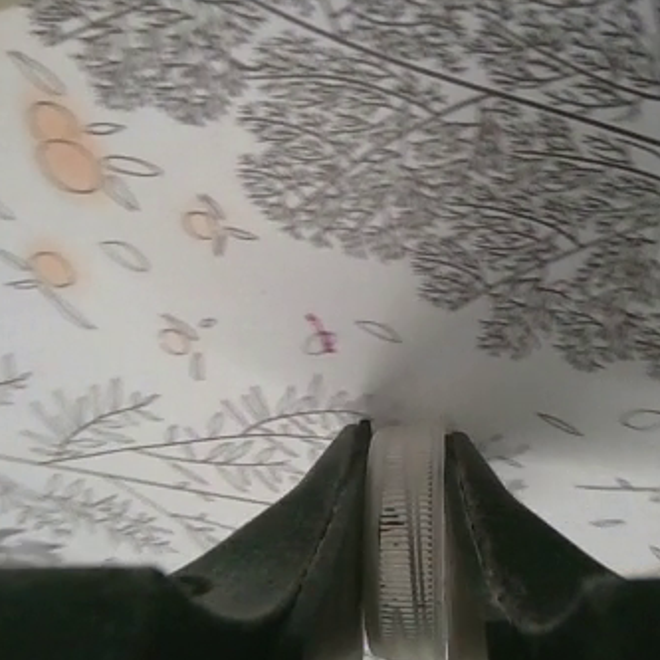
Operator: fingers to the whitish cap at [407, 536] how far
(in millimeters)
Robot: 24
